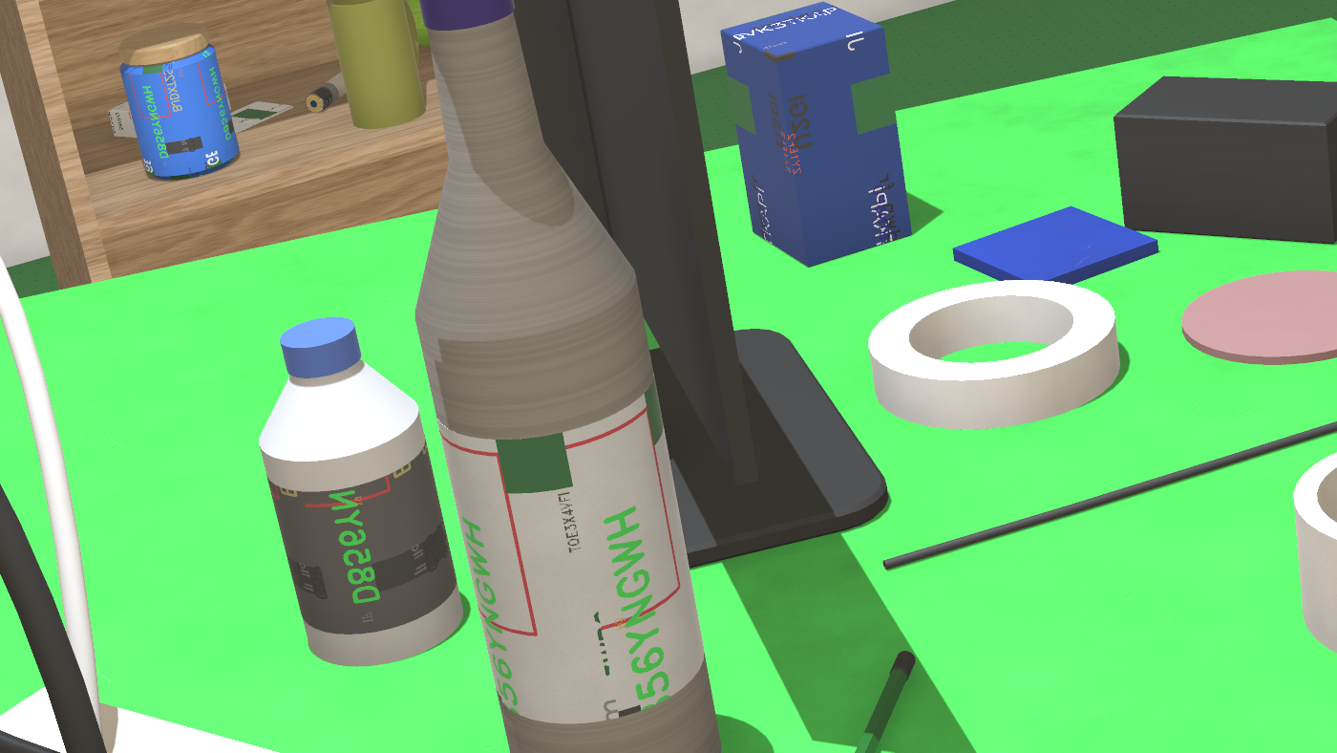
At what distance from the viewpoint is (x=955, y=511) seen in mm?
1102

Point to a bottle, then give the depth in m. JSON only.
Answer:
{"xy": [357, 504], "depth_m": 1.035}

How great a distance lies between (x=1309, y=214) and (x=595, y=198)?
0.391 meters

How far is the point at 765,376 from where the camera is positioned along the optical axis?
123.9cm

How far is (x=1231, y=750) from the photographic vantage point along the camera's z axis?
0.905 metres

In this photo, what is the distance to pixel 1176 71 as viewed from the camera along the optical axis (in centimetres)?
158.0

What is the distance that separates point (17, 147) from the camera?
13.393 feet

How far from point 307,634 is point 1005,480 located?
30.0 cm

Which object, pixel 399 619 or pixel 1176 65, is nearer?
pixel 399 619

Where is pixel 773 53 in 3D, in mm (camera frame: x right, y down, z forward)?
(53, -165, 1345)

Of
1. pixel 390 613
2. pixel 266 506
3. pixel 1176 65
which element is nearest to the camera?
pixel 390 613

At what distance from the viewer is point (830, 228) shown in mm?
1382

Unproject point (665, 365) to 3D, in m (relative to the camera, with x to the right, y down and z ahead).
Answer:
(-0.002, -0.005, 1.271)

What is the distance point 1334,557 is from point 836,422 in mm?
296

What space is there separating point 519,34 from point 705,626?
25.3cm

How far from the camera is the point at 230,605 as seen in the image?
1.134 meters

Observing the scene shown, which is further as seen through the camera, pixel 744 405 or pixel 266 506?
pixel 266 506

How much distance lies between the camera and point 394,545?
3.433 feet
